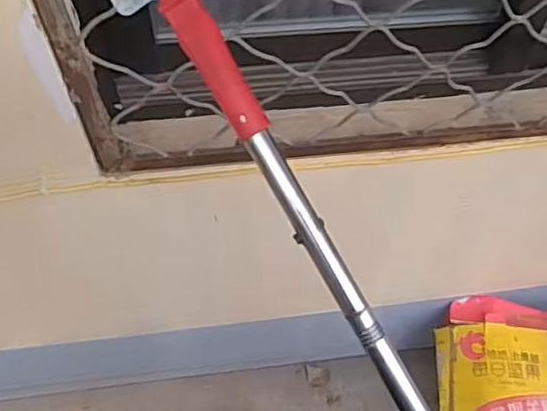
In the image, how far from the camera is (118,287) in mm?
1094

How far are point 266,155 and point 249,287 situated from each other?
28.48 inches

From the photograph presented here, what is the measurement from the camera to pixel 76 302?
1.06m

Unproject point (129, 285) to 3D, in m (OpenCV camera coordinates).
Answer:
(-0.248, 0.137, 1.103)

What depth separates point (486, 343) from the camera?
147.2 centimetres

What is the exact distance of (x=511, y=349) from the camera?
57.32 inches

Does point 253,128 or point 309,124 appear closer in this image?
point 253,128

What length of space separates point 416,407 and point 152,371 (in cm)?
137.9

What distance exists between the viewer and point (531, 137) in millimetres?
956

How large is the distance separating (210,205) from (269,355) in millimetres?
786

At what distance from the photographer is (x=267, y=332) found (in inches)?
68.32

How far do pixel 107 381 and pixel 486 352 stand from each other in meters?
1.02

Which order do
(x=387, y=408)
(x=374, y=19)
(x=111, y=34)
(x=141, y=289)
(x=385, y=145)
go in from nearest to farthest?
(x=374, y=19) → (x=111, y=34) → (x=385, y=145) → (x=141, y=289) → (x=387, y=408)

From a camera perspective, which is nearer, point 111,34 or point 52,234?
point 111,34

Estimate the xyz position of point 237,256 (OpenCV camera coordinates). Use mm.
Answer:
(-66, 93, 1164)

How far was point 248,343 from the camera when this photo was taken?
1756 millimetres

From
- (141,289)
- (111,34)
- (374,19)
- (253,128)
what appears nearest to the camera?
(253,128)

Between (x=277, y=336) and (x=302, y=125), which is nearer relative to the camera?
(x=302, y=125)

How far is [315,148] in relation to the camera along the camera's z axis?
36.35 inches

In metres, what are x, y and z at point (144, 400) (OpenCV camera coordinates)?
(-0.355, 0.537, 1.770)

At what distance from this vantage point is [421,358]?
5.214ft

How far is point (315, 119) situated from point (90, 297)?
48.0 centimetres

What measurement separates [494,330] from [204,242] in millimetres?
765
